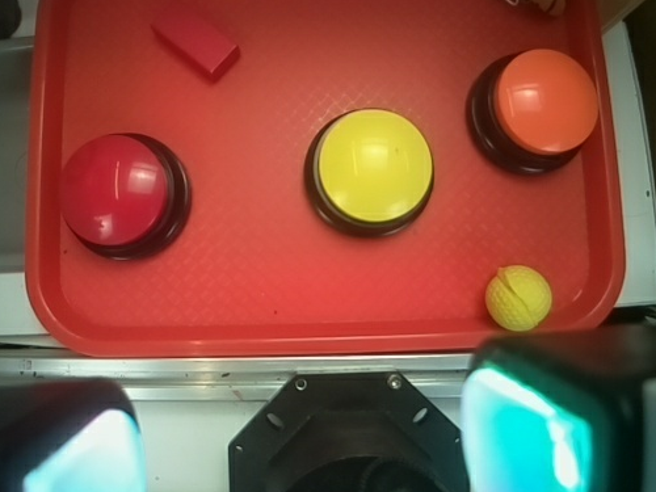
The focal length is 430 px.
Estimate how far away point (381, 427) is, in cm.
25.4
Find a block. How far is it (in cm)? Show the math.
Position in the image: (196, 40)
Opposite edges: (180, 57), (210, 22)
Size in the image = sqrt((210 - 180)^2 + (57 - 22)^2) = 46 px
Physical size ≈ 3.2 cm
Distance = focal length * physical size / size in the image = 430 * 3.2 / 46 = 29.9 cm
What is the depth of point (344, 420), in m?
0.260
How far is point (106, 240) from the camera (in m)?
0.270
